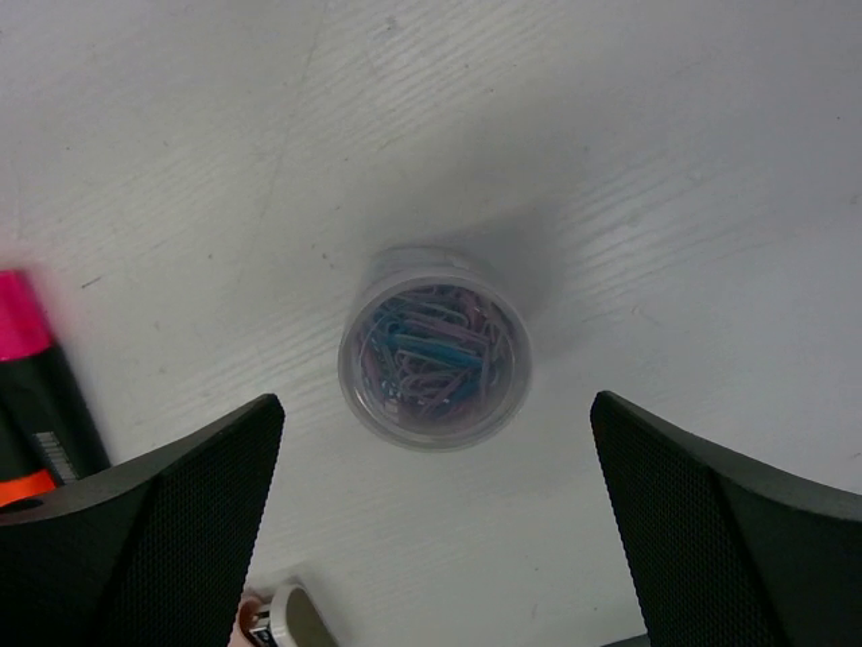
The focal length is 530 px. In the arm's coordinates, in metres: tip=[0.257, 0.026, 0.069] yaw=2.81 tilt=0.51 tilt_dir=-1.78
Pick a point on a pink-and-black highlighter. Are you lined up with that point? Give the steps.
Pink-and-black highlighter: pixel (32, 376)
Where the gripper would land: (442, 359)
Offset right in the picture ~ -0.165 m
Offset up in the picture ~ -0.021 m
Picture right, in the arm's axes = (cos(yaw), sin(yaw)) = (cos(2.81), sin(2.81)) = (-0.946, 0.326)
Picture up, in the arm's axes = (-sin(yaw), cos(yaw)) = (-0.326, -0.946)
Move = offset right * picture right + offset up * picture up = -0.165 * (-0.946, 0.326) + (-0.021) * (-0.326, -0.946) = (0.163, -0.034) m
Target = tip + move = (0.257, 0.026) + (0.163, -0.034) = (0.420, -0.008) m
Distance to move = sqrt(0.163**2 + (-0.034)**2) = 0.167 m
Lined up (within 0.02 m)? 0.167 >= 0.02, so no
